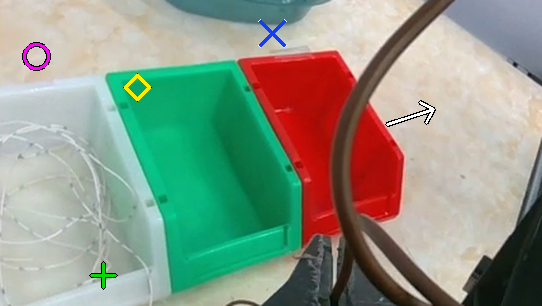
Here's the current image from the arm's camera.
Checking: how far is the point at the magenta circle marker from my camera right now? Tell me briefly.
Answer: The depth is 55.5 centimetres.
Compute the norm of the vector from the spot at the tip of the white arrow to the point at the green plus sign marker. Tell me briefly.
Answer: It comes to 45.5 centimetres.
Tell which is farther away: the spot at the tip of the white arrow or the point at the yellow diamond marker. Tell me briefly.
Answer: Probably the spot at the tip of the white arrow.
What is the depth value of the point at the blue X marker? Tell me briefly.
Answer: It's 68.5 centimetres away.
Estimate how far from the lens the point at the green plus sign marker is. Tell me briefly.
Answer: Depth: 44.9 centimetres.
